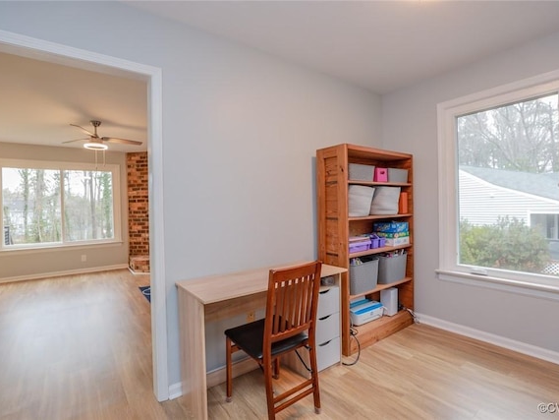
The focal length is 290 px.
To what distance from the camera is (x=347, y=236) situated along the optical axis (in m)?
2.40

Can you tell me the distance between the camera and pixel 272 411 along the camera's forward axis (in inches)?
61.9

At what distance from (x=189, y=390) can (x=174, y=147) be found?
1.59 metres

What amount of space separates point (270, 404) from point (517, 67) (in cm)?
312

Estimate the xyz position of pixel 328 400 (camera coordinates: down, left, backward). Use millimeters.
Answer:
(1232, -319, -1853)

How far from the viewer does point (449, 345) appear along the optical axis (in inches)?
98.5

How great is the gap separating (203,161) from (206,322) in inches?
44.9

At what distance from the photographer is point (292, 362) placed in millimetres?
2251

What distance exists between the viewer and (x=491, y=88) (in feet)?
8.17

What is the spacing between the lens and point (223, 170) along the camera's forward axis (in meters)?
2.19

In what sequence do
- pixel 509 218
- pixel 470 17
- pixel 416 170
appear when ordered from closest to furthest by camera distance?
pixel 470 17, pixel 509 218, pixel 416 170

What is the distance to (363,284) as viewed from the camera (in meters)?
2.61

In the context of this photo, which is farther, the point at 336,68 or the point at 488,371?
the point at 336,68

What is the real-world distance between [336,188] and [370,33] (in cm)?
120

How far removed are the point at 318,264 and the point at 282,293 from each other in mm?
275

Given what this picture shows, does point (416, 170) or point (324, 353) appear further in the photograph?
point (416, 170)

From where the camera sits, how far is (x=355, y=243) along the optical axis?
8.50 feet

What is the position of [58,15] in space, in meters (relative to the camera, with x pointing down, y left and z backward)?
(-1.08, 1.23, -1.62)

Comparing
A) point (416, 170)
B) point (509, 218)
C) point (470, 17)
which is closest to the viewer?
point (470, 17)

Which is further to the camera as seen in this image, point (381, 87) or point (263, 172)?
point (381, 87)

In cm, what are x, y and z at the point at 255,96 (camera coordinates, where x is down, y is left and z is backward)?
(-93, 19, -236)

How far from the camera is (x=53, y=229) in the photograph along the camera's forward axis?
554 cm

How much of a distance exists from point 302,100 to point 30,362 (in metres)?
3.21
